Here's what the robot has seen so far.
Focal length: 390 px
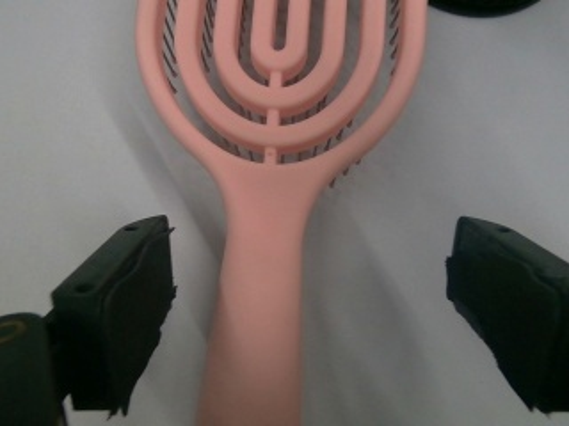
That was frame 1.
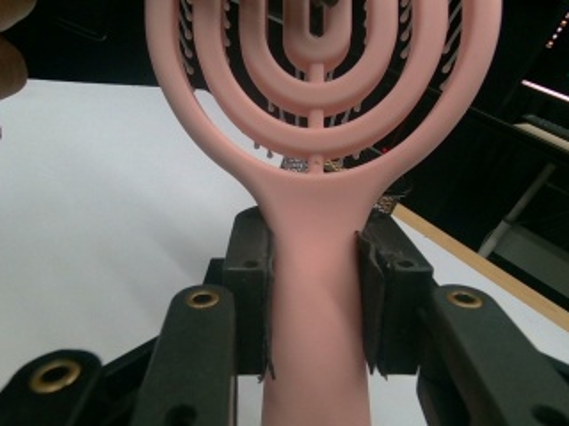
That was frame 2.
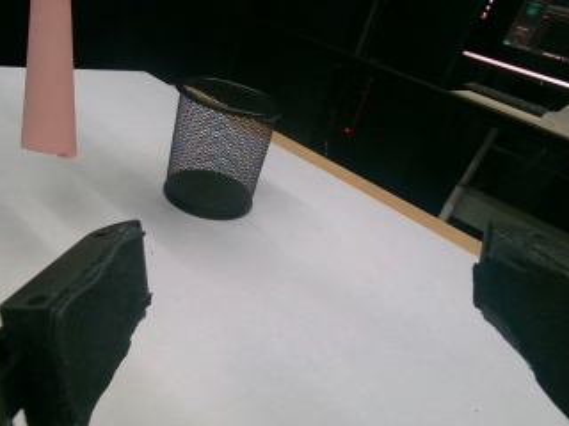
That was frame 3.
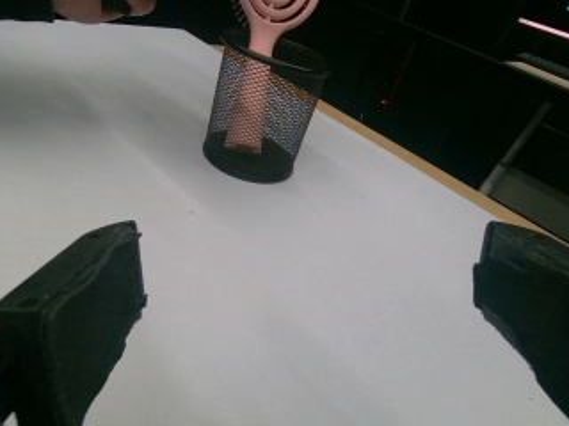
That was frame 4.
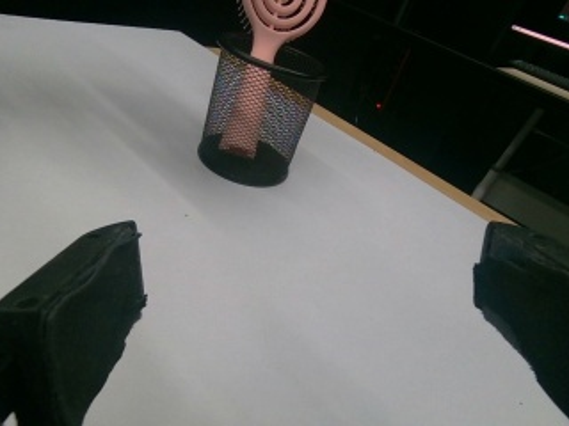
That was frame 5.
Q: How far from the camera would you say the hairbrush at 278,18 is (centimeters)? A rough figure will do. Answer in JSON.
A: {"answer_cm": 30}
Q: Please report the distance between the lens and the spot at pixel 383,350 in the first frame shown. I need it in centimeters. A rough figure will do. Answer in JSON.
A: {"answer_cm": 12}
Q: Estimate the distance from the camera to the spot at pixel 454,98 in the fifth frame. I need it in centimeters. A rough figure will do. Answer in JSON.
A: {"answer_cm": 163}
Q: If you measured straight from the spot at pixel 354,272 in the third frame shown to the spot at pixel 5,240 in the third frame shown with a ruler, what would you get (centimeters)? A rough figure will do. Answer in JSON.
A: {"answer_cm": 25}
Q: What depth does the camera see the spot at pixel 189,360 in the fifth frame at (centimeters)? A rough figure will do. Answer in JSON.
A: {"answer_cm": 18}
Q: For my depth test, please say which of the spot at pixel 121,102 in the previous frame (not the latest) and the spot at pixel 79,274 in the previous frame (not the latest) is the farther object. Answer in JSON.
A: {"answer": "spot at pixel 121,102 in the previous frame (not the latest)"}
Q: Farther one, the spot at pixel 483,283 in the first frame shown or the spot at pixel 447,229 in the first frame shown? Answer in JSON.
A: {"answer": "spot at pixel 447,229 in the first frame shown"}
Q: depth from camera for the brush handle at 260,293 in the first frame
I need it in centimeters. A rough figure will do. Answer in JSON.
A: {"answer_cm": 9}
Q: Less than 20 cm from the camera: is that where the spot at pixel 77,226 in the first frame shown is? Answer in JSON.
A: {"answer": true}
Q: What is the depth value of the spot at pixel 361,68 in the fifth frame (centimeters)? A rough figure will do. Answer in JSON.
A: {"answer_cm": 164}
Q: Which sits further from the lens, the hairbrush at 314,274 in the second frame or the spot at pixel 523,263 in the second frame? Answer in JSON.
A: {"answer": "spot at pixel 523,263 in the second frame"}
